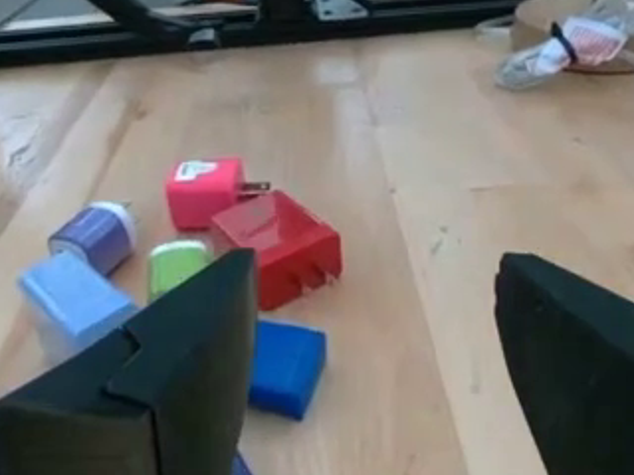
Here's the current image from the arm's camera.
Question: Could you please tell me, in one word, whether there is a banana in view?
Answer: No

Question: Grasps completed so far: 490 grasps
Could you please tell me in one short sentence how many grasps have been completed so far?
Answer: So far, 490 grasps have been completed.

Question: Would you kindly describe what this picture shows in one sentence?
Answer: Two dark gripper fingers reach over a light wooden surface where several small colourful items, including a pink plug-in charger and a red object with prongs, are gathered on the left.

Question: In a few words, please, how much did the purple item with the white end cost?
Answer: Sorry, I can't tell its price.

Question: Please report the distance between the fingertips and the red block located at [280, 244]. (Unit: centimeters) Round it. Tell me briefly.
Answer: Something like 20 cm.

